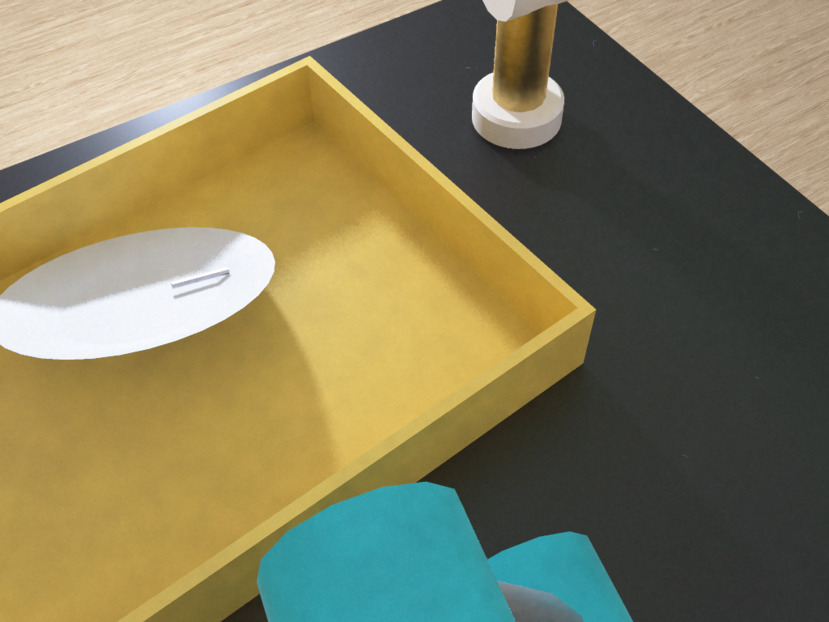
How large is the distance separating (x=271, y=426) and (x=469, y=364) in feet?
0.561

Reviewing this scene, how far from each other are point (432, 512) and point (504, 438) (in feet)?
1.178

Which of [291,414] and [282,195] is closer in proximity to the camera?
[291,414]

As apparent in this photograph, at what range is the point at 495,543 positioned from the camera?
683 mm

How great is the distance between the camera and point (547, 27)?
84.5cm

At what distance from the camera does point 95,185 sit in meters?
0.834

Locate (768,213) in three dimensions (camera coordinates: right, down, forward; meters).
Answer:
(0.338, -0.093, 0.878)

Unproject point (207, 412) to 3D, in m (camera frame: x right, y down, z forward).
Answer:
(-0.168, 0.083, 0.750)

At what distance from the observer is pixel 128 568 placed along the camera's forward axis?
0.671m

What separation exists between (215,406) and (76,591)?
173 mm

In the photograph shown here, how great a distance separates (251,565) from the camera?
0.623m

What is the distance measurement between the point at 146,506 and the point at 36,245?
284 mm

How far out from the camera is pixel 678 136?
943 millimetres

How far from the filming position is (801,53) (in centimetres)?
212.8

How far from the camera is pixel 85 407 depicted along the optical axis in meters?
0.754

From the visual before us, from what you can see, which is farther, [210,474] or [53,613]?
[210,474]

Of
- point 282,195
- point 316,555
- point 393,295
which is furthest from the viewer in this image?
point 282,195

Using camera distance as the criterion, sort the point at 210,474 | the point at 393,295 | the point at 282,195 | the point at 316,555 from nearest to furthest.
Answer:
1. the point at 316,555
2. the point at 210,474
3. the point at 393,295
4. the point at 282,195

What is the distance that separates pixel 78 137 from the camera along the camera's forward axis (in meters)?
1.986

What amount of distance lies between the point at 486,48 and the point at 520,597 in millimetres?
740

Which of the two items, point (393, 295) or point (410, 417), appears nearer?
point (410, 417)

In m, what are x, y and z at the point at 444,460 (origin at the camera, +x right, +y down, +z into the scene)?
(0.024, 0.117, 0.722)

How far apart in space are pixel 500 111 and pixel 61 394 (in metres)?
0.488
